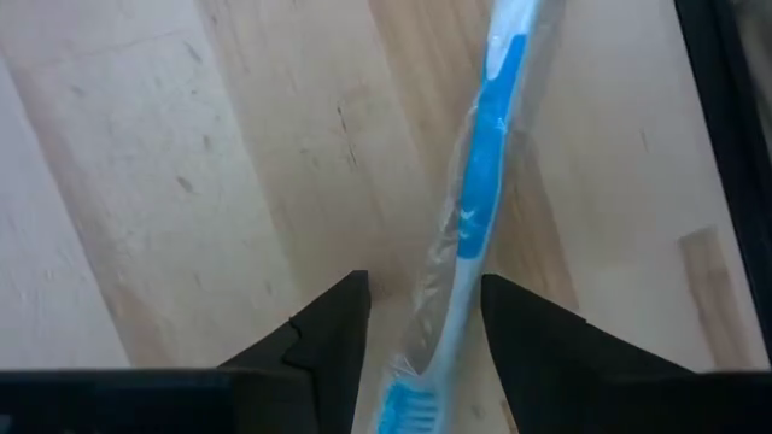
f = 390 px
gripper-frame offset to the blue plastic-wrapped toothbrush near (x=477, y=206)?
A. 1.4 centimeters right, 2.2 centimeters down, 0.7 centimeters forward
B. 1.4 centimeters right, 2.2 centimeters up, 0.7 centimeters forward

B. 1.4 centimeters right, 2.2 centimeters up, 0.7 centimeters forward

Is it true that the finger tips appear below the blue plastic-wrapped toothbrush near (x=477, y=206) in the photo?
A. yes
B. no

A. yes

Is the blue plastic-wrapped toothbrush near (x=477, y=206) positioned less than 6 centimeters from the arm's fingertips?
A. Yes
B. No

A. Yes

